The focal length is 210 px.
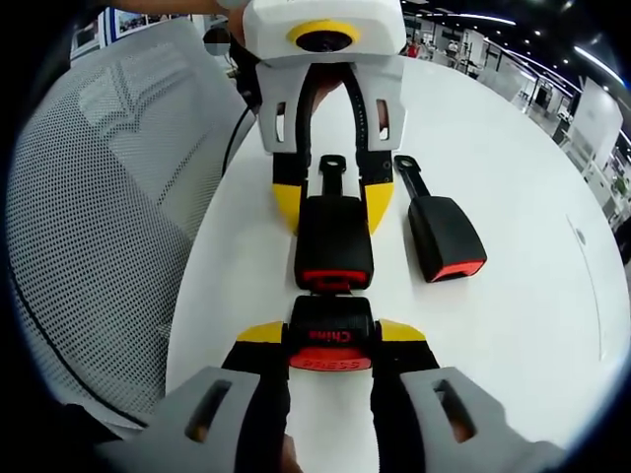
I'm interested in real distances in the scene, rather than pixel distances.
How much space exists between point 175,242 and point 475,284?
0.288 metres

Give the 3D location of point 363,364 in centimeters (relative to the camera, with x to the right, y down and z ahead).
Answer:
(2.4, 7.4, 10.3)

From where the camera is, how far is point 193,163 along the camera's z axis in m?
0.202

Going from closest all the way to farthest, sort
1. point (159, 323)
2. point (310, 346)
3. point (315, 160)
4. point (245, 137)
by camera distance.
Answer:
point (310, 346), point (159, 323), point (315, 160), point (245, 137)

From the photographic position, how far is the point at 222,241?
17.4cm

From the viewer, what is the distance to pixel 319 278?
0.131 metres

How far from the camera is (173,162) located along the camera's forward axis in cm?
17.4

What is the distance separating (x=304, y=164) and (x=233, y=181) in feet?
0.408

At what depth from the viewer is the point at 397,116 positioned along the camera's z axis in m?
0.118

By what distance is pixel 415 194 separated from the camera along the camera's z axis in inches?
7.20

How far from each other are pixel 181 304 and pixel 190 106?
9.00 inches

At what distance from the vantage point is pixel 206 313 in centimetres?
13.6

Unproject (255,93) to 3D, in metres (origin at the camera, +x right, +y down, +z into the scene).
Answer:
(-0.045, -0.097, 0.112)

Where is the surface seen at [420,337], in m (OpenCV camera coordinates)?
(0.048, 0.050, 0.085)

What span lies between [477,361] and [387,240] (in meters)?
0.133

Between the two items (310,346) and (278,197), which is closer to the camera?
(310,346)

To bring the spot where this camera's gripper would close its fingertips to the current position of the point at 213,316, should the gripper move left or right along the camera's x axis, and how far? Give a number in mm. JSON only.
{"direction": "left", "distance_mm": 87}

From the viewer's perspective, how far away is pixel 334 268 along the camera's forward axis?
0.127m

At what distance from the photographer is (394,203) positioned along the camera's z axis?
0.646 ft

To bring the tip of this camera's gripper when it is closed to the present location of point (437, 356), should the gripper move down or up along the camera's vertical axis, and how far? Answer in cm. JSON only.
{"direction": "down", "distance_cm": 2.5}

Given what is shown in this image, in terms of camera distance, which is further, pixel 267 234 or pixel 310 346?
pixel 267 234

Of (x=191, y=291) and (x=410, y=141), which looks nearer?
(x=191, y=291)

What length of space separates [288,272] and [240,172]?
14.5cm

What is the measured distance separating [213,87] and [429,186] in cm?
32.0

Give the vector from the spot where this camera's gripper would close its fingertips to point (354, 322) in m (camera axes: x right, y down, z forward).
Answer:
(0.015, -0.011, -0.011)

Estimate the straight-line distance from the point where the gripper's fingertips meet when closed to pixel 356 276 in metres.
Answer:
0.040

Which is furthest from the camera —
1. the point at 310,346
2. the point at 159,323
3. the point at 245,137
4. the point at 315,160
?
the point at 245,137
